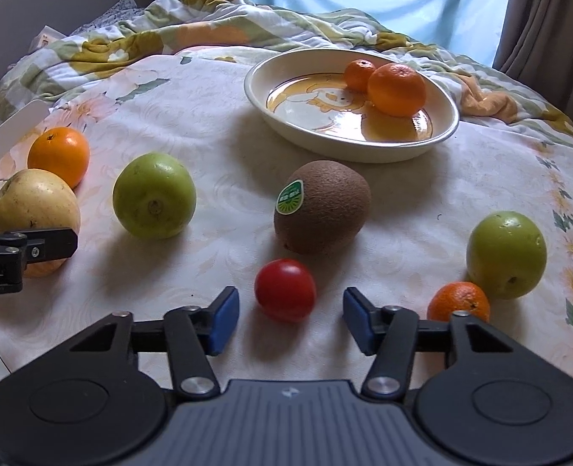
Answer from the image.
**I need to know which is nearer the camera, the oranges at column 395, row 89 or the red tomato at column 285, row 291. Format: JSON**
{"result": "red tomato"}

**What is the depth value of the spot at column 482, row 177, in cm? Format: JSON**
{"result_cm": 23.5}

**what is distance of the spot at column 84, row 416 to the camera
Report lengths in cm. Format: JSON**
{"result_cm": 4.2}

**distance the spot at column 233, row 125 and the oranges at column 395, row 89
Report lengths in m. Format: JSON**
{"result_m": 0.147}

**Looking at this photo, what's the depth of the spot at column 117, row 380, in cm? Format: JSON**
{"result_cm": 5.4}

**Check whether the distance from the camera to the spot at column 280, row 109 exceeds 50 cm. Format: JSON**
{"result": false}

